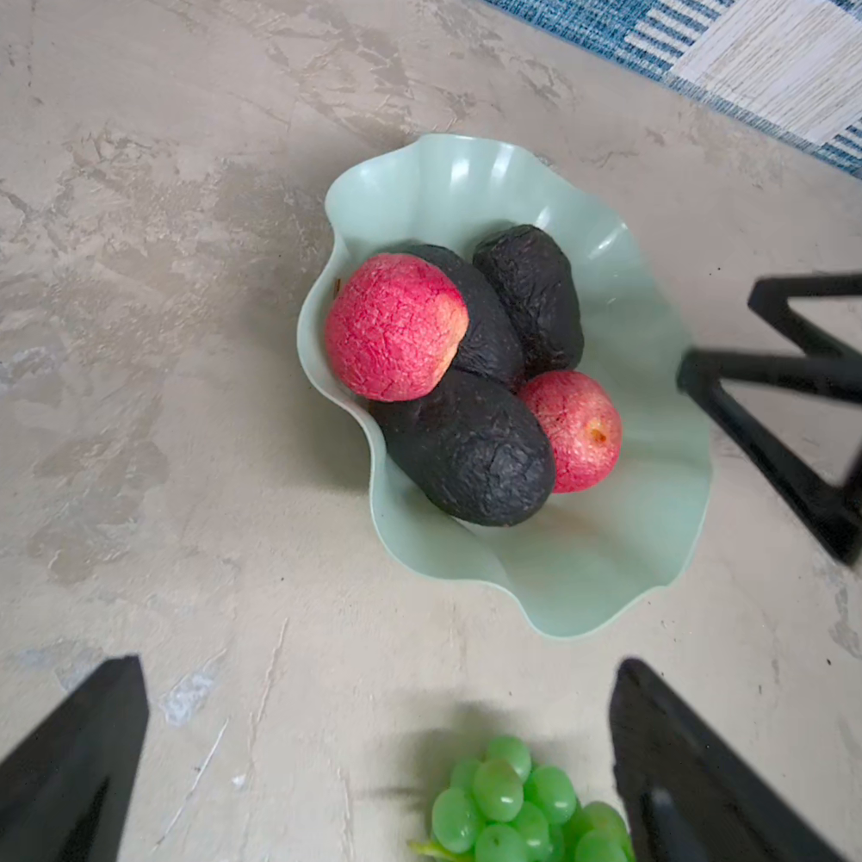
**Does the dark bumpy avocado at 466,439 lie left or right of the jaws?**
right

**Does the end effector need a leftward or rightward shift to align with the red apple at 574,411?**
right

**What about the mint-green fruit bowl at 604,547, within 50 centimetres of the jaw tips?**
yes

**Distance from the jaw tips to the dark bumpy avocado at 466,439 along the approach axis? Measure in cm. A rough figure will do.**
about 15 centimetres

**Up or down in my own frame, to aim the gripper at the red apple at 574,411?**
down

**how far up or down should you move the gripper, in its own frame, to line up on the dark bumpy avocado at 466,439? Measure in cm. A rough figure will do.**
5 centimetres down

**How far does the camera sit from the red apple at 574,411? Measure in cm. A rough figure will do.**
about 29 centimetres

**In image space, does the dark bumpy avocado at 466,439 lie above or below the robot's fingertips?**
above

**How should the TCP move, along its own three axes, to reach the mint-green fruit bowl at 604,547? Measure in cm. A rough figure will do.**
11 centimetres right; 11 centimetres down; 15 centimetres forward

